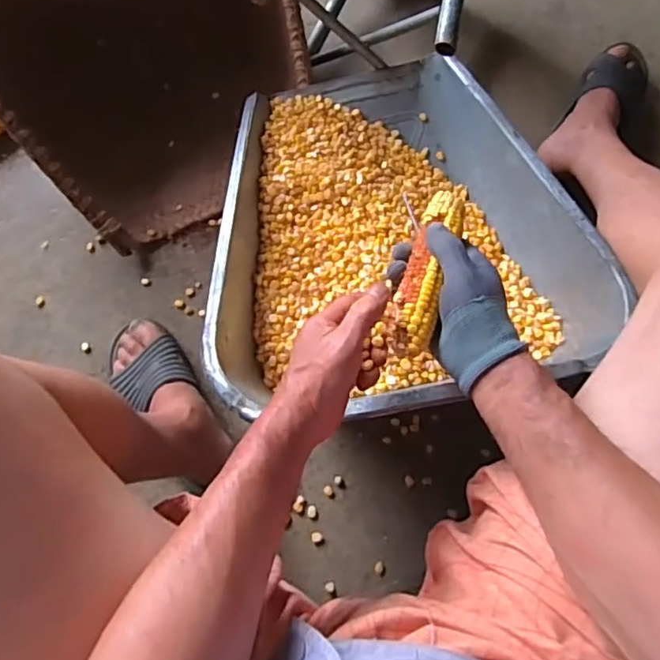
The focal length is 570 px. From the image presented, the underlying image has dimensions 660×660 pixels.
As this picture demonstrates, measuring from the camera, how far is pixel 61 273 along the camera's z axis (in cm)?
88.2

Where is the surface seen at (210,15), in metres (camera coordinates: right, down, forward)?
(-0.191, -0.505, 0.843)

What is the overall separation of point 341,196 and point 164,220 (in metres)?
0.300

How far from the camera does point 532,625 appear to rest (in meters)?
0.421

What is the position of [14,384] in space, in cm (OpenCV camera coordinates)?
(-20.7, 3.0, 39.6)

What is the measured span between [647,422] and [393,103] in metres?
0.542

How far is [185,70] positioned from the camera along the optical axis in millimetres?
897

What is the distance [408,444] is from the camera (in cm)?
79.6

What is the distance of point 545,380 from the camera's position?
1.406ft

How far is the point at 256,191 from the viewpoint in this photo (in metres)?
0.750

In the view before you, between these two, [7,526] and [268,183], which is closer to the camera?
[7,526]

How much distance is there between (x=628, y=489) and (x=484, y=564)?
0.452 feet

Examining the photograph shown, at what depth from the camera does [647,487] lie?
1.237ft

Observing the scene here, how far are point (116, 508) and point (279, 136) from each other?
1.720 feet

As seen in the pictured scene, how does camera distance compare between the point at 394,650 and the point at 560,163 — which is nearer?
the point at 394,650

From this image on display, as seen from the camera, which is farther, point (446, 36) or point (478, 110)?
point (478, 110)

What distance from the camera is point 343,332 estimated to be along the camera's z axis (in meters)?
0.451

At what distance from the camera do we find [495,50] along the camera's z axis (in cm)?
87.8

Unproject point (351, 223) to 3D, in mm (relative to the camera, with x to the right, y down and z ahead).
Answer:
(28, -146, 732)

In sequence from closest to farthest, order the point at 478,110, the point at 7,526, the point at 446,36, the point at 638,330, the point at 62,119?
1. the point at 7,526
2. the point at 638,330
3. the point at 446,36
4. the point at 478,110
5. the point at 62,119

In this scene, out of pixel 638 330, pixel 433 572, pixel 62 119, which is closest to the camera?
pixel 638 330

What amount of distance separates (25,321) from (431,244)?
670mm

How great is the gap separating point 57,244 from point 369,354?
0.615m
